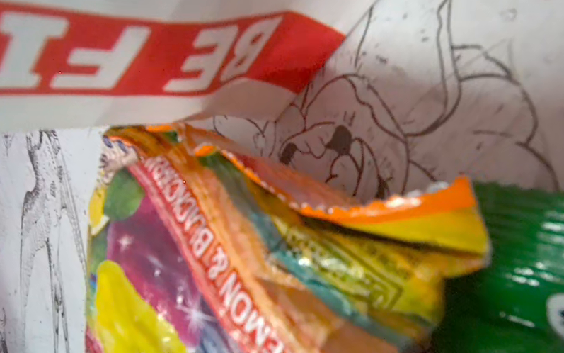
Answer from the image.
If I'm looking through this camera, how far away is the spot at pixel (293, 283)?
Maybe 8.2 centimetres.
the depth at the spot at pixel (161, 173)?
I'd say 10.6 centimetres.
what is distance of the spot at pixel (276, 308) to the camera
Close to 8.1 centimetres.
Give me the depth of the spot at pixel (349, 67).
It's roughly 11.8 centimetres from the lens.
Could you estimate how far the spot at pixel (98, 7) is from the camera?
Around 6.9 centimetres.
